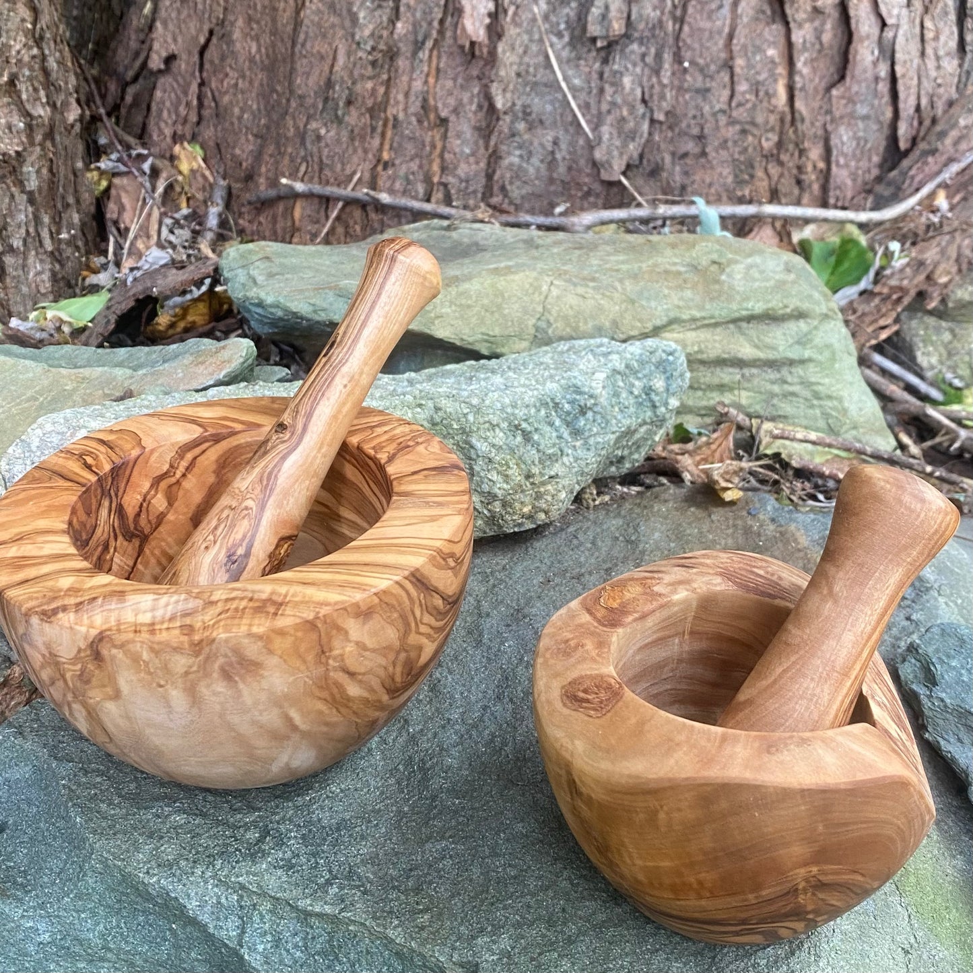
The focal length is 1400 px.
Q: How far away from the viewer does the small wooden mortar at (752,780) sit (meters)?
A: 0.391
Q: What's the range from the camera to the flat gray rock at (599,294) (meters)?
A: 0.659
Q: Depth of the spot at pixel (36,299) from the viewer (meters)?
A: 0.760
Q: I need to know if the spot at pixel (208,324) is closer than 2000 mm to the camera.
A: yes
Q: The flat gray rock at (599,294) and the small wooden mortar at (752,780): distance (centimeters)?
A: 32.0
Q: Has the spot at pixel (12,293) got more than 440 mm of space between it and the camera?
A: yes
